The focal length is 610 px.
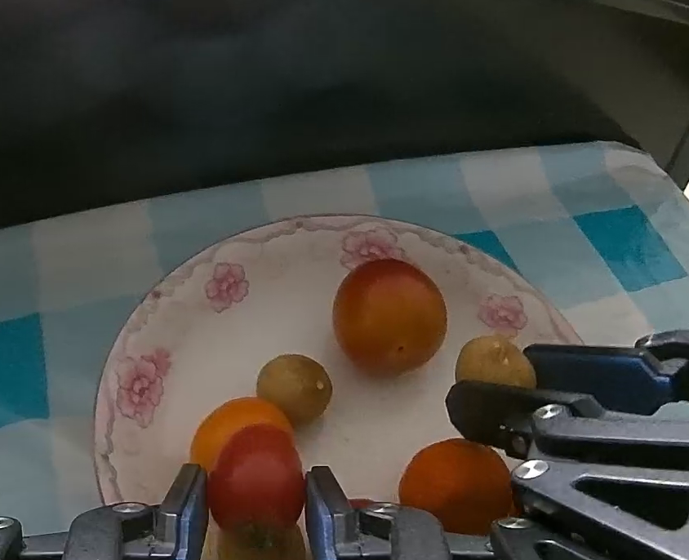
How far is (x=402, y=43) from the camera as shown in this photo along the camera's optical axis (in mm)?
268

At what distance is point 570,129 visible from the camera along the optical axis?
1.160 ft

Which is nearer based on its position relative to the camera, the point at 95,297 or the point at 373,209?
the point at 95,297

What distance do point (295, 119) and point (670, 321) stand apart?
0.215m

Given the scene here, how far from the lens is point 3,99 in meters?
0.213

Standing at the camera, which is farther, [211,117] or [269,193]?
[269,193]

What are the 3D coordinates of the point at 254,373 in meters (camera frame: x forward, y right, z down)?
(0.224, -0.033, 0.035)

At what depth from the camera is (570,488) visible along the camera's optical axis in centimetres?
10.0

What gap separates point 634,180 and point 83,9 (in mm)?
328

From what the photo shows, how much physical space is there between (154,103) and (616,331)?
9.33 inches

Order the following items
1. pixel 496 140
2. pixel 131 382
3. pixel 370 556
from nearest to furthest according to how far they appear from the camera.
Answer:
1. pixel 370 556
2. pixel 131 382
3. pixel 496 140

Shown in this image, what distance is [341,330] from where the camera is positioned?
0.718ft

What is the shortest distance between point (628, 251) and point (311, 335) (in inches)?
7.64

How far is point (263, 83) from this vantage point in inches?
10.22

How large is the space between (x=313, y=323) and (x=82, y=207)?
12.7 centimetres

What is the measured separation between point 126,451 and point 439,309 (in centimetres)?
12.0

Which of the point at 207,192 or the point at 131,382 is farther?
the point at 207,192

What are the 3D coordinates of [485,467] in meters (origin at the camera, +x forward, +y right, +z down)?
(0.178, 0.044, 0.056)

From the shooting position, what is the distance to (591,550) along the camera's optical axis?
8.9cm

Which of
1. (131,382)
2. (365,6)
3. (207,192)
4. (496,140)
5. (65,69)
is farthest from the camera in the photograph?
(496,140)

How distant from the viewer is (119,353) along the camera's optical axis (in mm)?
194

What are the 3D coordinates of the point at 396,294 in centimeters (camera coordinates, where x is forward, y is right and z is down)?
(21.5, 1.8, 0.5)

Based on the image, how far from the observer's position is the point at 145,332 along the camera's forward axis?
205 mm
